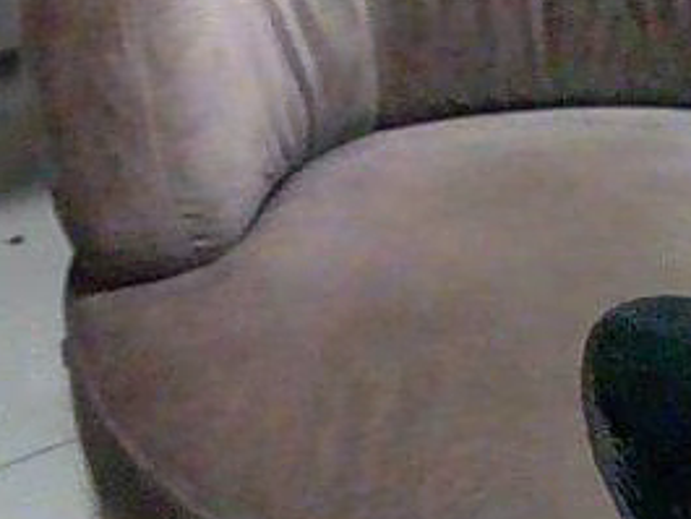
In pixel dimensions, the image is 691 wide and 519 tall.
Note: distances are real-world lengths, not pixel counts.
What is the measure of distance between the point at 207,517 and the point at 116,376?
5.11 inches

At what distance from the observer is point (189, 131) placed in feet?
2.29

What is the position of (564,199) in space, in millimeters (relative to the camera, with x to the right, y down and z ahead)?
(153, -43, 796)

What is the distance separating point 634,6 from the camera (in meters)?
0.91

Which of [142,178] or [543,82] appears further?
[543,82]

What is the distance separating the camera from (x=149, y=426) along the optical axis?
66.3 centimetres

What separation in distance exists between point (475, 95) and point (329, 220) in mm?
205

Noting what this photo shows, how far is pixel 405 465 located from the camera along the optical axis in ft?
1.99

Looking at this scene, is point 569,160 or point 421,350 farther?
point 569,160

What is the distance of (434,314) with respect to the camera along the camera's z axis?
26.98 inches

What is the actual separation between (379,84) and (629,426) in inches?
32.02

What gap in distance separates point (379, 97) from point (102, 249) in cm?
29.6

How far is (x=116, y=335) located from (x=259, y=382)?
0.13 meters

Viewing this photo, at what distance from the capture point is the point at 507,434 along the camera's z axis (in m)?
0.61

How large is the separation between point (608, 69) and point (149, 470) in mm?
521

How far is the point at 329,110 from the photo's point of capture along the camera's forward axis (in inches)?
33.98

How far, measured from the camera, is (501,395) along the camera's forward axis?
633 millimetres

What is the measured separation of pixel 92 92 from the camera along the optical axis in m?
0.66

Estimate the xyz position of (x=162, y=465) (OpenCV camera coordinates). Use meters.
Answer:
(-0.113, 0.127, 0.647)

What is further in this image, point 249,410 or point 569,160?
point 569,160

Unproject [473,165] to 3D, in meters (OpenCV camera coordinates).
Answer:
(0.096, -0.073, 0.852)
